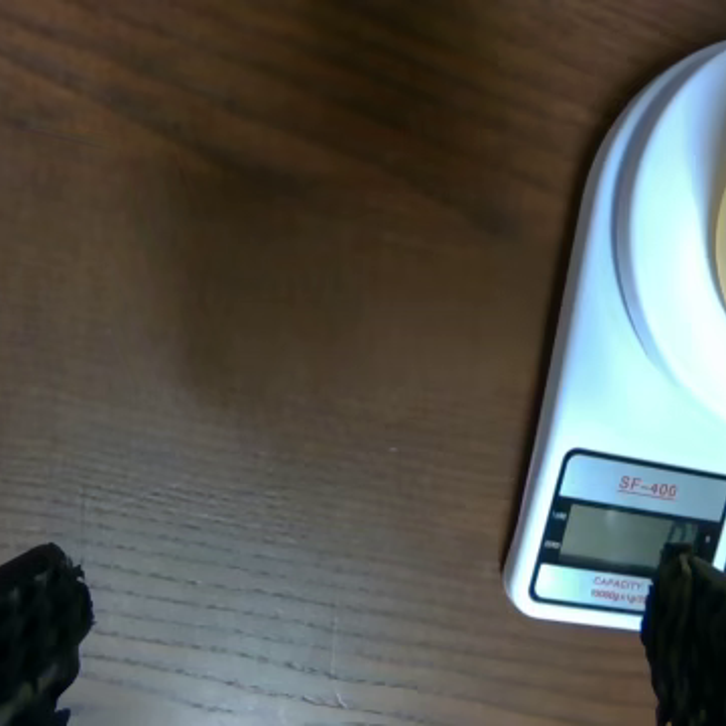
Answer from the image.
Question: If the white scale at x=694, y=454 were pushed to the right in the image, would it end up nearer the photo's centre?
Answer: no

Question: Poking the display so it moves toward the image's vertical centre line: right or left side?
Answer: right

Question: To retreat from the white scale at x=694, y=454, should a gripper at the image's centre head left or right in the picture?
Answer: left

